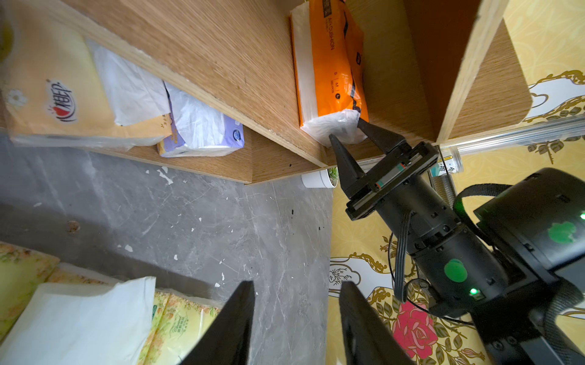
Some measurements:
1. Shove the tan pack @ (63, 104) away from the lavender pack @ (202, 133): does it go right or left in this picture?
Left
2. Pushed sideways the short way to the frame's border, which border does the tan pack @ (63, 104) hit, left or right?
Left
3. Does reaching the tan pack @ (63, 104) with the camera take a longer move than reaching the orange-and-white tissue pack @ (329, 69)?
No
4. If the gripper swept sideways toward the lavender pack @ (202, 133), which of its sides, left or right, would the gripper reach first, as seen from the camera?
Right
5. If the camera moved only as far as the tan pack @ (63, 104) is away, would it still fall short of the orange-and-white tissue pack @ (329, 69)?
Yes
